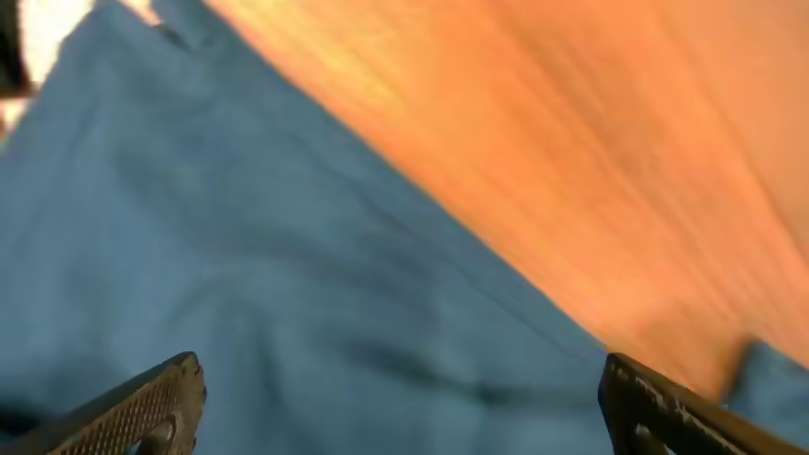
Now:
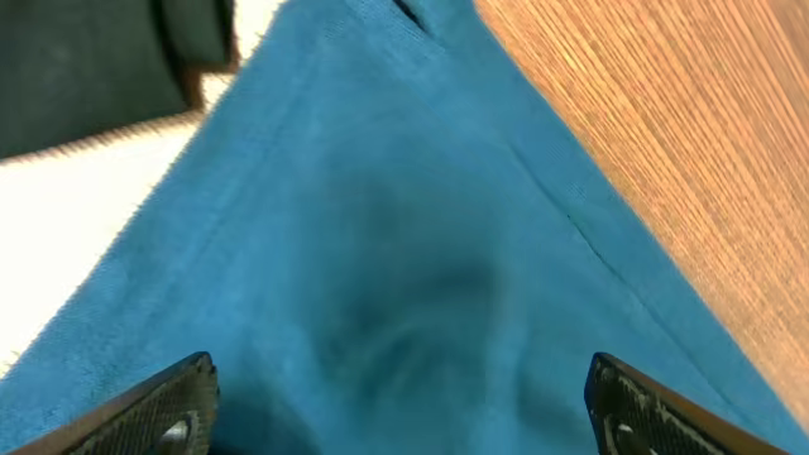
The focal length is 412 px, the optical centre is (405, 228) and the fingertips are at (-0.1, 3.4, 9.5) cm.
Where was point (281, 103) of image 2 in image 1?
[75, 120]
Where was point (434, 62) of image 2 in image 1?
[199, 74]
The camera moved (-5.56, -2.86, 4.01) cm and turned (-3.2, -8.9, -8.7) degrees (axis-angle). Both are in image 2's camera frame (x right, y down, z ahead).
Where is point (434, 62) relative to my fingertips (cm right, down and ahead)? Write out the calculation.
Match in image 1: (199, 74)
Lens distortion: small
With the camera's turn undone = (199, 74) rotated by (3.2, 8.9, 8.7) degrees = (296, 33)
Disparity in x = 296 − 434 = -138 px
Pixels from centre = 296 − 405 = -109 px
Depth = (focal length × move right − pixels from centre × move ahead) / disparity = (412 × (-5.56) − (-109) × 4.01) / (-138) = (-2290.72 − (-437.09)) / (-138) = -1853.63 / (-138) = 13.4 cm
Right of the camera = (x − centre x) × depth / focal length = (434 − 405) × 13.4 / 412 = 0.9 cm
Down from the camera = (y − centre y) × depth / focal length = (62 − 228) × 13.4 / 412 = -5.4 cm
From the fingertips = (right, down, depth) − fingertips = (0.9, -5.4, 13.4) − (-0.1, 3.4, 9.5) = (1.0, -8.8, 3.9) cm
Between the fingers? no
